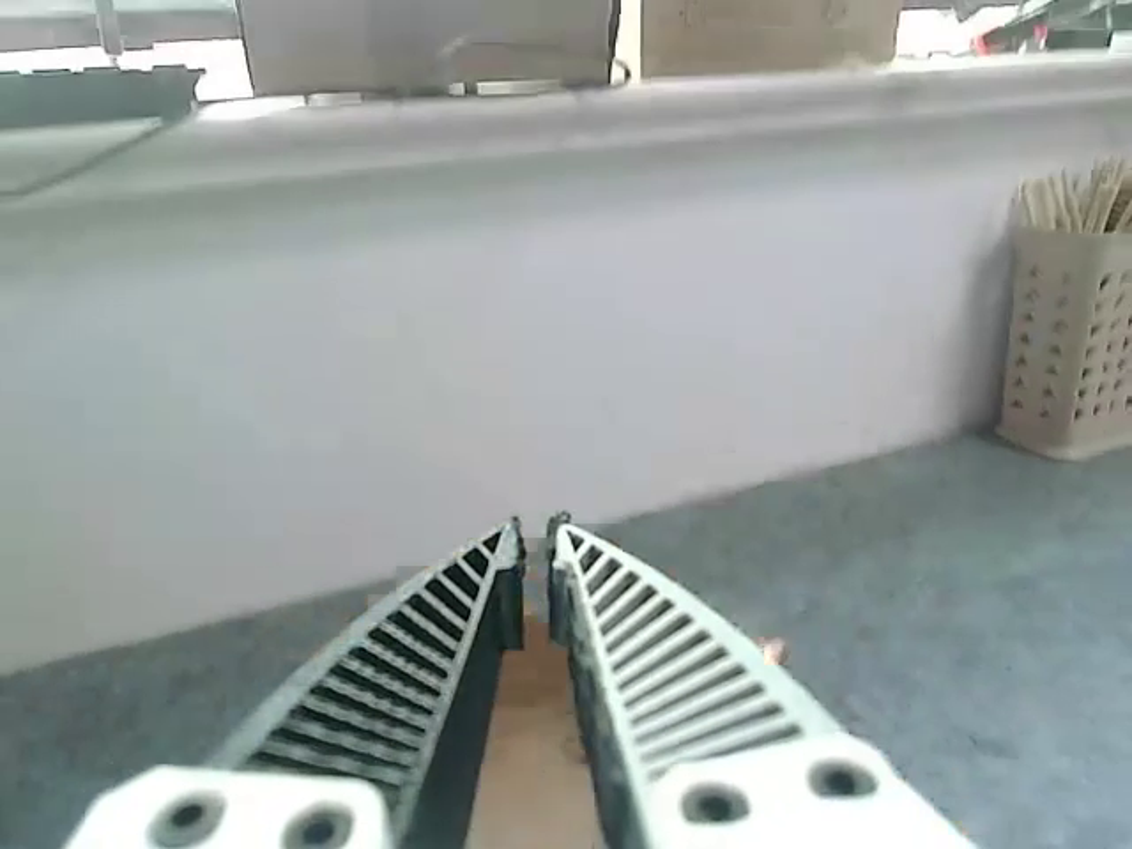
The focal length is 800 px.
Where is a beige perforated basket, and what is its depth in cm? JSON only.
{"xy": [1067, 398], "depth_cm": 57.3}
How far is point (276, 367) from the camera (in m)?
0.440
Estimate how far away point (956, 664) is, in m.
0.403
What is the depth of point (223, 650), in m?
0.445
